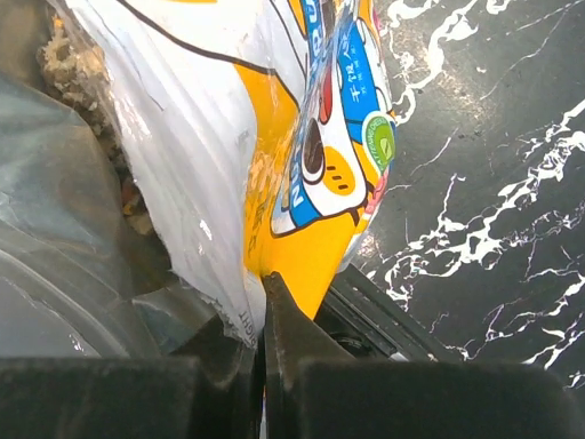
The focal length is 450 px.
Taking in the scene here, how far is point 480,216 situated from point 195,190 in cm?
36.5

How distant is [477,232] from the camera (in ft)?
1.342

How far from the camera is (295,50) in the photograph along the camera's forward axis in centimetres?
12.4

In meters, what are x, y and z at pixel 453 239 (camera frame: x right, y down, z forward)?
(0.144, 0.018, 0.412)

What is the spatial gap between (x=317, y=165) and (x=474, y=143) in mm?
264

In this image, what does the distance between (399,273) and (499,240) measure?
93 mm

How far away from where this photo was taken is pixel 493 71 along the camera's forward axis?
36.5 cm

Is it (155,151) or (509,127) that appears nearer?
(155,151)

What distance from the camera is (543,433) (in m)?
0.031

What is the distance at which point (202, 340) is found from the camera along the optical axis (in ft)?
0.283

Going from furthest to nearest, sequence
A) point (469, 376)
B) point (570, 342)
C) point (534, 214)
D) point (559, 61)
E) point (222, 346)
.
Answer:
point (570, 342), point (534, 214), point (559, 61), point (222, 346), point (469, 376)

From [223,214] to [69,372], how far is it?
0.062 m

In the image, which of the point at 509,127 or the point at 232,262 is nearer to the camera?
the point at 232,262

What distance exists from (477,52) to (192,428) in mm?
391

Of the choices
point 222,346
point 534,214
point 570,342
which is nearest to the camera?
point 222,346

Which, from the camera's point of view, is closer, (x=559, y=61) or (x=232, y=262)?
(x=232, y=262)

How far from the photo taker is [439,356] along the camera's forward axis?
454 mm

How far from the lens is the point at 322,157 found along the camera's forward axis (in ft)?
0.558

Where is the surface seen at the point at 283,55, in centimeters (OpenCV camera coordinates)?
(-0.2, -4.3, 11.6)

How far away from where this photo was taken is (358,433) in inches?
1.19

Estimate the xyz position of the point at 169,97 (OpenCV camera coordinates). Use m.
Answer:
(-0.024, -0.024, 0.085)

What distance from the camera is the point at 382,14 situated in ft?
1.170

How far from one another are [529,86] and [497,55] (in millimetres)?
37
